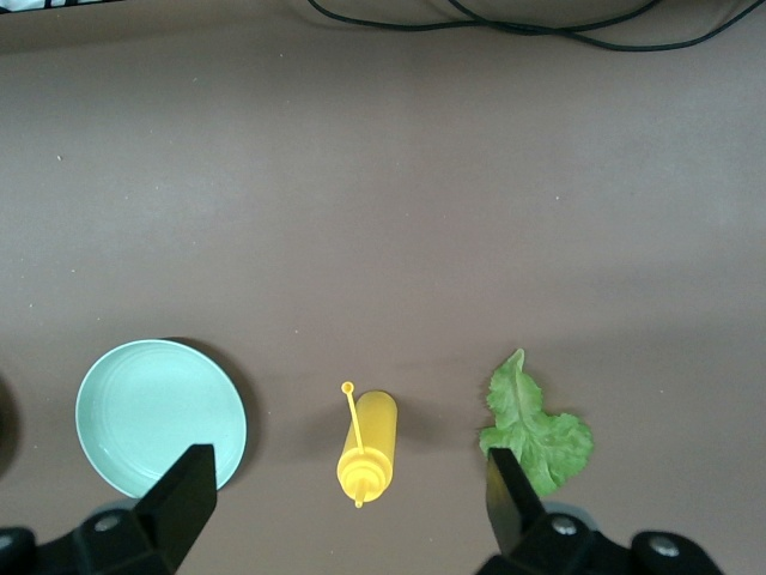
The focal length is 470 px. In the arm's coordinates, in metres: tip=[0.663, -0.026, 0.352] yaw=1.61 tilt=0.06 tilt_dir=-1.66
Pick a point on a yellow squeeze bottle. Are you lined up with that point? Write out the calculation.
Yellow squeeze bottle: at (365, 466)
Where the gripper would land: (393, 309)
Gap right in the picture ≈ -0.019 m
Gap up in the picture ≈ -0.110 m
Picture right, in the arm's axes = (cos(yaw), sin(yaw)) = (cos(1.61), sin(1.61)) = (-0.039, 0.999)
Picture up, in the arm's axes = (-sin(yaw), cos(yaw)) = (-0.999, -0.039)
Move = gap right × picture right + gap up × picture up = -0.019 × (-0.039, 0.999) + (-0.110) × (-0.999, -0.039) = (0.111, -0.015) m
Goal = tip + move = (0.663, -0.026) + (0.111, -0.015) = (0.774, -0.041) m
Length of the move = √(0.111² + (-0.015)²) = 0.112 m
Lined up (within 0.02 m)? 0.112 ≥ 0.02, so no
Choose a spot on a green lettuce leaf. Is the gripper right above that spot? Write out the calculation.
Green lettuce leaf: at (552, 446)
Where the gripper would land: (393, 309)
Gap right in the picture ≈ 0.176 m
Gap up in the picture ≈ -0.155 m
Picture right, in the arm's axes = (cos(yaw), sin(yaw)) = (cos(1.61), sin(1.61)) = (-0.039, 0.999)
Picture up, in the arm's axes = (-sin(yaw), cos(yaw)) = (-0.999, -0.039)
Move = gap right × picture right + gap up × picture up = 0.176 × (-0.039, 0.999) + (-0.155) × (-0.999, -0.039) = (0.148, 0.182) m
Goal = tip + move = (0.663, -0.026) + (0.148, 0.182) = (0.811, 0.156) m
Length of the move = √(0.148² + 0.182²) = 0.235 m
Lined up (within 0.02 m)? 0.235 ≥ 0.02, so no
